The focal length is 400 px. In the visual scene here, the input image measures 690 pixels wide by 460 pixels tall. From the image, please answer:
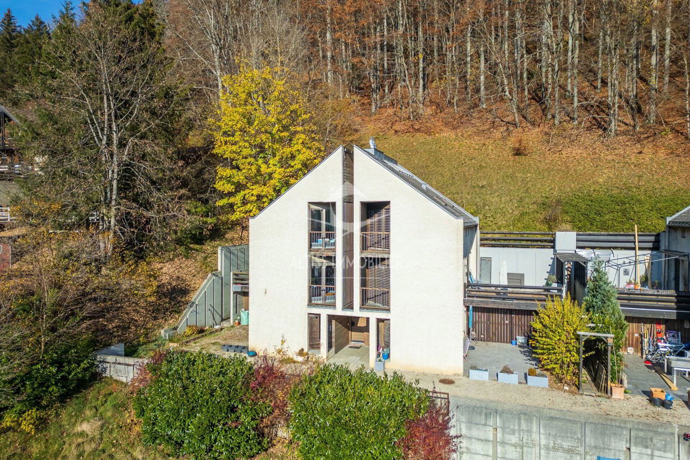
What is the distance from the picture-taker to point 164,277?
22422mm

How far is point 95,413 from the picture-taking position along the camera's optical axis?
1426 cm

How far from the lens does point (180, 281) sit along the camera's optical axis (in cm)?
2264

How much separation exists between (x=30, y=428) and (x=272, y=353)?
8233 millimetres

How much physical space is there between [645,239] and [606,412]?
1522 centimetres

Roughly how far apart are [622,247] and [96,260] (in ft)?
92.0

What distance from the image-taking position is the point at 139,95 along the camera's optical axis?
21203 mm

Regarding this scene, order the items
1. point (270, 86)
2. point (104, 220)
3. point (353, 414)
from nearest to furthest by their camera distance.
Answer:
point (353, 414)
point (104, 220)
point (270, 86)

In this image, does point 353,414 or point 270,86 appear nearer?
point 353,414

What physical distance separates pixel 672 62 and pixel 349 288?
34723 millimetres

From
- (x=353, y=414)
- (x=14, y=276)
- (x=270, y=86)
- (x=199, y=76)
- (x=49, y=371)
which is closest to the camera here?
(x=353, y=414)

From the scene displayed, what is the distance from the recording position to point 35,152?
20.7 metres

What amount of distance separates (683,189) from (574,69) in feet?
41.3

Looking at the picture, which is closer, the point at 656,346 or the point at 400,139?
the point at 656,346

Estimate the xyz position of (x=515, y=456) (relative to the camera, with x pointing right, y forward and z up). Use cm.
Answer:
(476, 1123, -633)

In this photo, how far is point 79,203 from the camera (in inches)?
797

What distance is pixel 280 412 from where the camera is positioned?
40.7 ft

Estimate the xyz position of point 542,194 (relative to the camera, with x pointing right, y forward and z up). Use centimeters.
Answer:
(1383, 2822, 245)

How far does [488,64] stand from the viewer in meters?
38.6

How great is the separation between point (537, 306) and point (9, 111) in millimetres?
39430

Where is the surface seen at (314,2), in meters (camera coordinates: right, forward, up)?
(-3.28, 42.97, 24.23)

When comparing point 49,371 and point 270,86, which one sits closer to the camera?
point 49,371

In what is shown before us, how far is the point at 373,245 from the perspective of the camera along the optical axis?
16.3 metres
